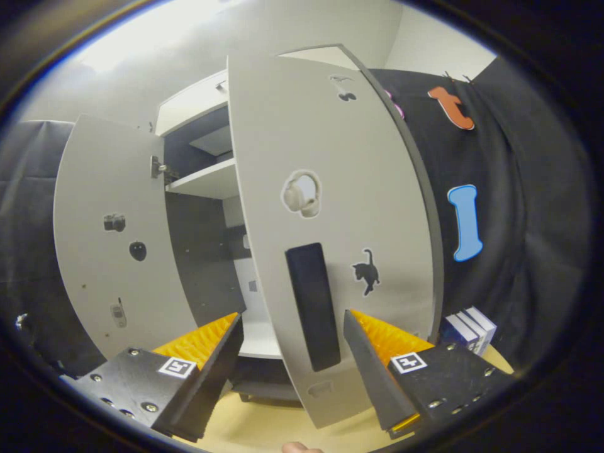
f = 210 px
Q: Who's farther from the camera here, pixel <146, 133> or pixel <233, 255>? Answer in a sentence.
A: The more distant is pixel <233, 255>.
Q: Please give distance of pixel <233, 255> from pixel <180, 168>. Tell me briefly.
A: Close to 38.9 centimetres.
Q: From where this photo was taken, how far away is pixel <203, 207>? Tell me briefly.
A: Estimated at 56.4 centimetres.
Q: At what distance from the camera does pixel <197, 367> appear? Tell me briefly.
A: Maybe 6.5 centimetres.
